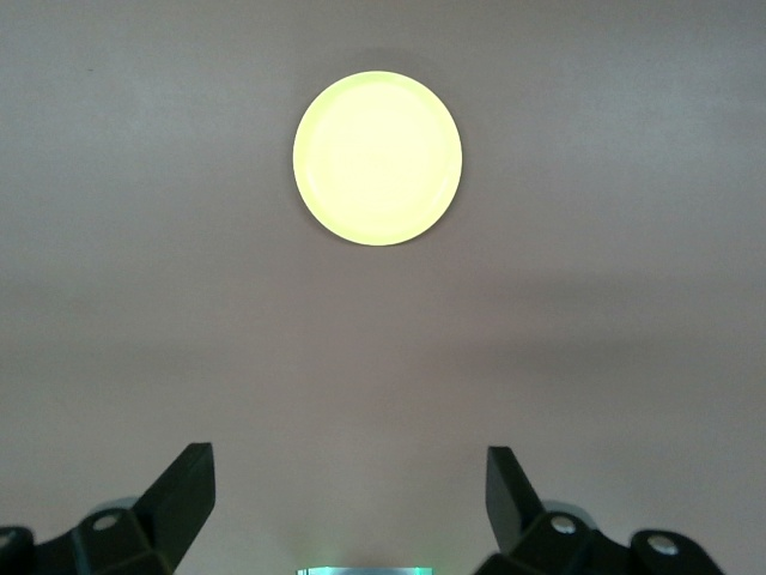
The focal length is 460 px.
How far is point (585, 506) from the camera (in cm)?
62.4
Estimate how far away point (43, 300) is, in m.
0.549
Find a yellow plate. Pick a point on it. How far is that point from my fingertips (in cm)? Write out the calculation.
Where the fingertips would meet: pixel (355, 458), depth ≈ 16.4 cm
Yellow plate: pixel (376, 150), depth ≈ 51.2 cm
Ahead = object depth - fingertip depth = 51.2 - 16.4 = 34.8 cm
Right of the fingertips ≈ 0.0 cm
Down from the fingertips ≈ -21.3 cm
Distance = √(ahead² + right² + down²) = √(34.8² + 0.0² + (-21.3)²) = 40.8 cm
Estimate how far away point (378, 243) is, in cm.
53.2
